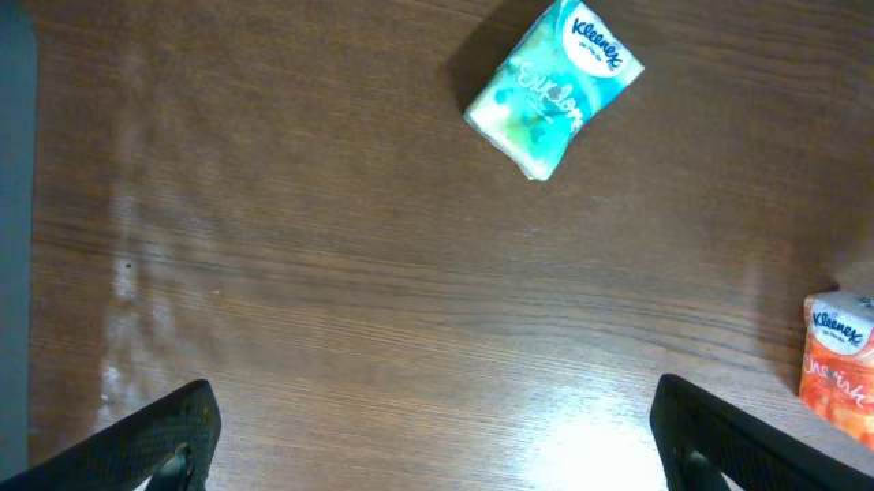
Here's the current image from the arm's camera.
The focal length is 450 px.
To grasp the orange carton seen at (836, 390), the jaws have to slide right.
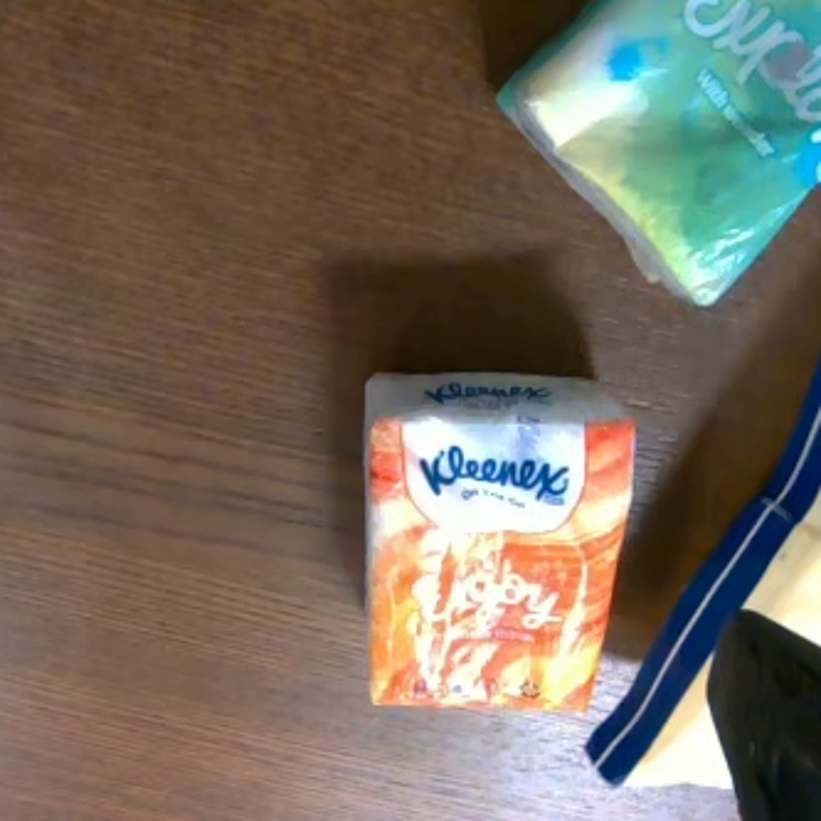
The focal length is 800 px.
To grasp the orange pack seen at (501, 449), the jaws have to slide right.
